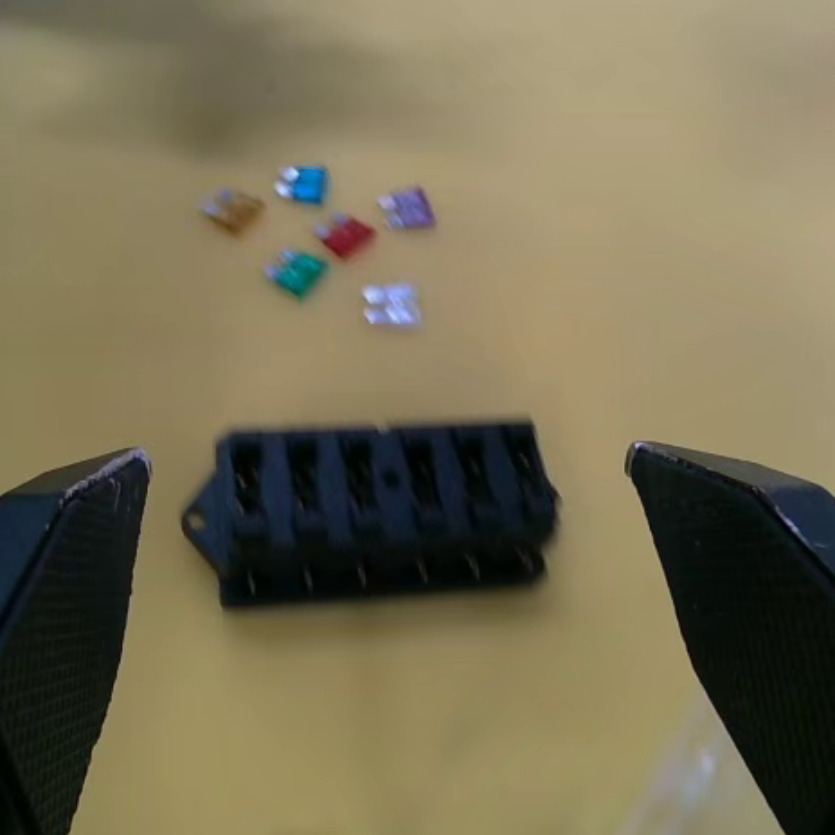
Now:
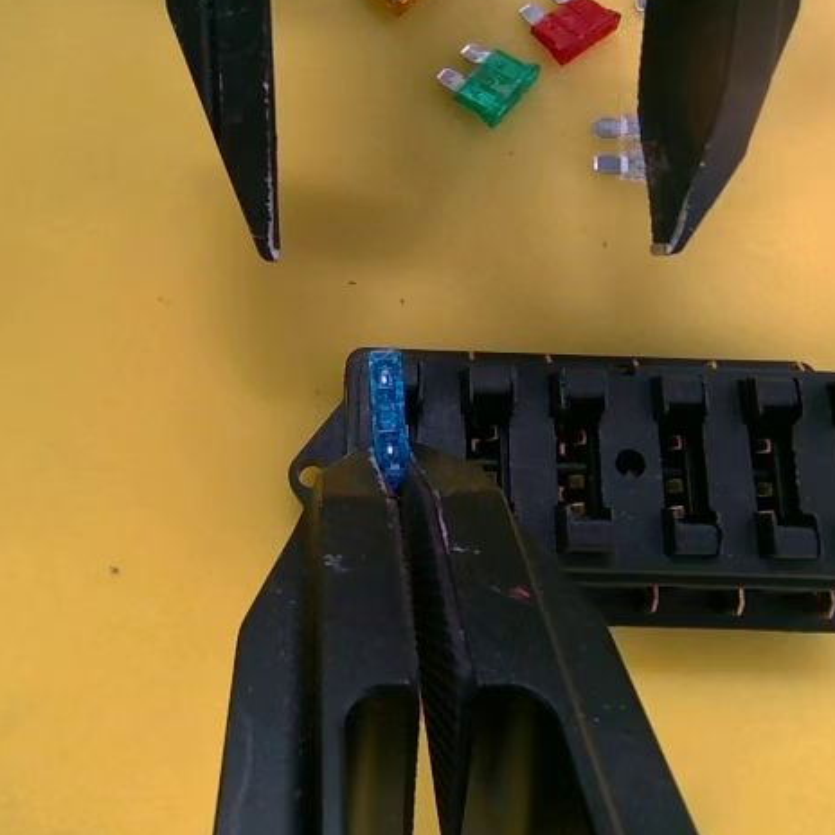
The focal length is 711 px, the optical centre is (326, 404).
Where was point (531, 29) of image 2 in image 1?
[321, 240]
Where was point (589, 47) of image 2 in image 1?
[358, 249]
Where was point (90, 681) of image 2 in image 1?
hidden
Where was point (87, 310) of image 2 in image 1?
[26, 435]
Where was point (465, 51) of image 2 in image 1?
[280, 254]
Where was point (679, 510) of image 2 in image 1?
[423, 508]
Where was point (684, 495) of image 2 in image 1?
[429, 502]
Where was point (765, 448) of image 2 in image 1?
[473, 468]
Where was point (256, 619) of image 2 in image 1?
on the gripper
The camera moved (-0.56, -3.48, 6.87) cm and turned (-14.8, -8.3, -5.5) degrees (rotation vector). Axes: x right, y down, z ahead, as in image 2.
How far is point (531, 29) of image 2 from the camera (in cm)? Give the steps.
Same point in image 1: (321, 240)
Lens distortion: small
Corrected for the turn = (321, 240) rotated by (14.8, 8.3, 5.5) degrees = (457, 32)
Parallax in x = 457 - 531 = -74 px
Pixels from centre = 457 - 326 = 131 px
Depth = (focal length · move right - pixels from centre · move ahead) / parallax = (711 · (-0.56) - 131 · 6.87) / (-74) = (-398.16 - 899.97) / (-74) = -1298.13 / (-74) = 17.5 cm
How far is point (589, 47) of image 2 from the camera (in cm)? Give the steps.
Same point in image 1: (358, 249)
Lens distortion: small
Corrected for the turn = (358, 249) rotated by (14.8, 8.3, 5.5) degrees = (498, 44)
Parallax in x = 498 - 589 = -91 px
Pixels from centre = 498 - 326 = 172 px
Depth = (focal length · move right - pixels from centre · move ahead) / parallax = (711 · (-0.56) - 172 · 6.87) / (-91) = (-398.16 - 1181.64) / (-91) = -1579.8 / (-91) = 17.4 cm
